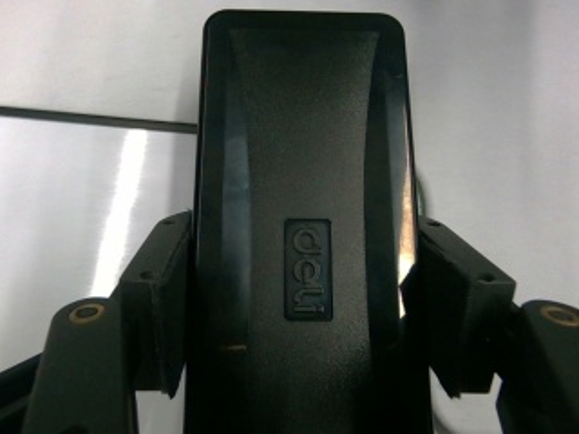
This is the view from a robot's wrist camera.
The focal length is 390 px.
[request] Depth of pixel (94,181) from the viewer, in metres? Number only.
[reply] 0.114
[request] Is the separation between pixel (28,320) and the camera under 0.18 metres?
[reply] Yes
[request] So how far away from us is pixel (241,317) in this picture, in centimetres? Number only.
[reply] 7.3
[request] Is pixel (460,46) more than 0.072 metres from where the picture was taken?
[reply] Yes
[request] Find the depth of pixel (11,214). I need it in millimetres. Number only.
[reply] 112
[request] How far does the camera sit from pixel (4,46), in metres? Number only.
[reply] 0.127
